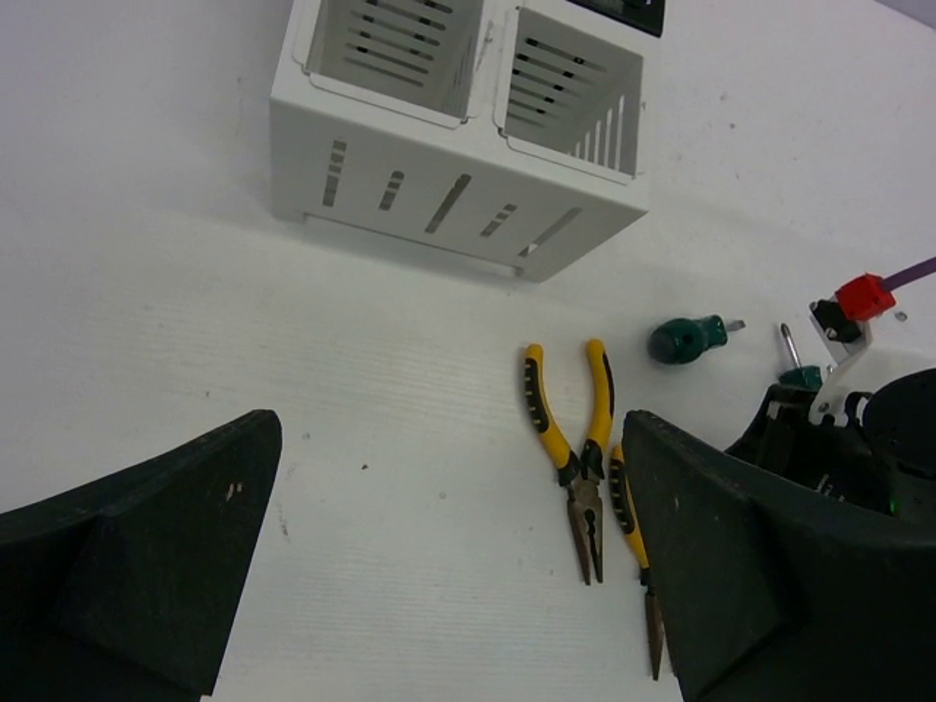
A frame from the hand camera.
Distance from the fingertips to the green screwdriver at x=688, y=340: 0.299 metres.
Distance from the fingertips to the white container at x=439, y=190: 0.177 metres.
